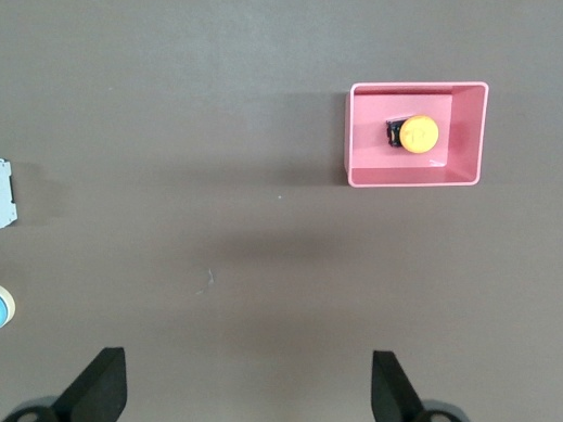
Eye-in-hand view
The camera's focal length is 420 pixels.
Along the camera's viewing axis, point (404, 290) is 56.4 cm out.
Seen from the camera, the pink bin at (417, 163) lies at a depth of 52.0 cm.
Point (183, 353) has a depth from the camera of 57.9 cm.
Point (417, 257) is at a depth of 55.3 cm.
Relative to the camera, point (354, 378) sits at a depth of 59.7 cm.
